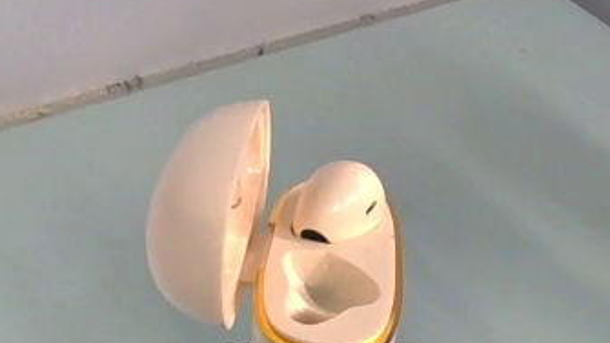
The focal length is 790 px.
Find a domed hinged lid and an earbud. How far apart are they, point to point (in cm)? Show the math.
Domed hinged lid: pixel (212, 187), depth: about 11.6 cm
Earbud: pixel (341, 210), depth: about 12.9 cm
Difference in the image plane: about 1.9 cm
Depth difference = 12.9 - 11.6 = 1.3 cm
Total distance = sqrt(difference in the image plane^2 + depth difference^2) = sqrt(1.9^2 + 1.3^2) = 2.3 cm
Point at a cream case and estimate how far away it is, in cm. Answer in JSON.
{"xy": [314, 256], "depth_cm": 12.6}
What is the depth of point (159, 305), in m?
0.509
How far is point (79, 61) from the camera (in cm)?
62.2
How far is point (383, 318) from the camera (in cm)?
12.1
